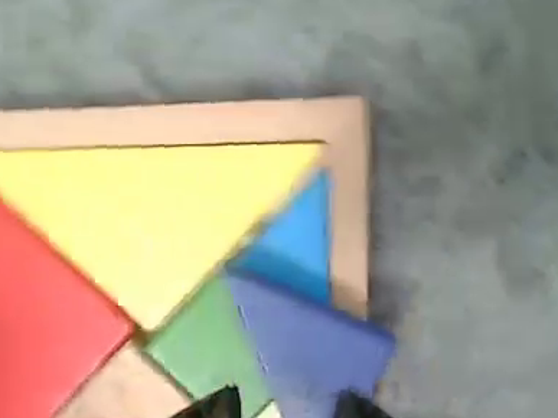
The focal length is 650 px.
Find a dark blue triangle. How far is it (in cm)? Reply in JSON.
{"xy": [319, 352], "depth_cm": 16.4}
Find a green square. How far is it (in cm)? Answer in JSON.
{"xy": [201, 345], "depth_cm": 17.5}
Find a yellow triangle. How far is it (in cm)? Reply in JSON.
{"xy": [146, 219], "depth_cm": 16.8}
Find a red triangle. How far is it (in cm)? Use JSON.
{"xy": [43, 327], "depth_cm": 17.8}
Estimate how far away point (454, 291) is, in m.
0.17
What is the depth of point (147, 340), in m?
0.18
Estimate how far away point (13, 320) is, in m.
0.18
